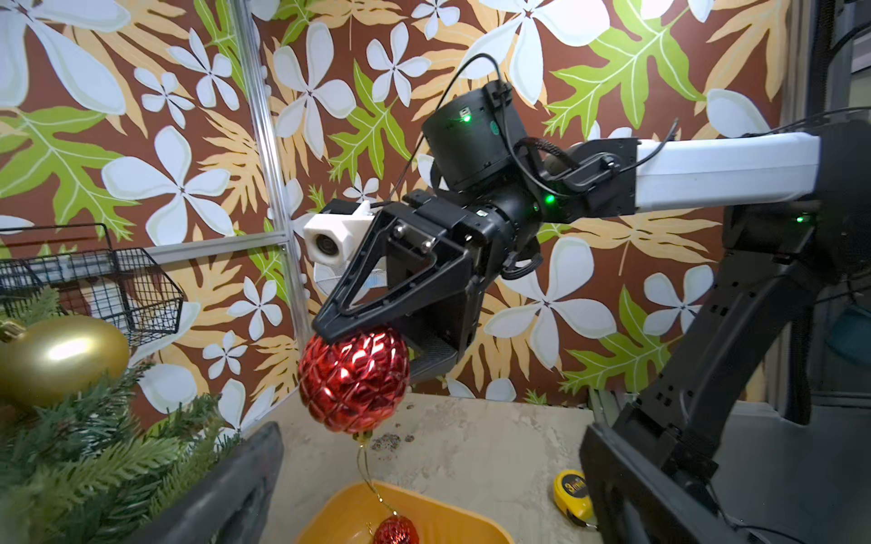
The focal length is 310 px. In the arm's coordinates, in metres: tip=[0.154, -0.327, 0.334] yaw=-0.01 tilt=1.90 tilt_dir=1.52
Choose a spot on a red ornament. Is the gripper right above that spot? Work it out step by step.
Red ornament: at (353, 379)
Spot straight below the gripper: below the picture
Offset right in the picture ≈ -0.035 m
Offset up in the picture ≈ 0.040 m
Picture right, in the arm's axes = (cos(yaw), sin(yaw)) = (cos(-0.01), sin(-0.01)) = (1.000, -0.010)
Picture up, in the arm's axes = (-sin(yaw), cos(yaw)) = (0.010, 1.000)
Move = offset right × picture right + offset up × picture up = -0.035 × (1.000, -0.010) + 0.040 × (0.010, 1.000) = (-0.035, 0.040) m
Target = tip + move = (0.154, -0.327) + (-0.035, 0.040) = (0.119, -0.287) m
Distance to move = √((-0.035)² + 0.040²) = 0.053 m
Lined up (within 0.02 m)? 0.053 ≥ 0.02, so no
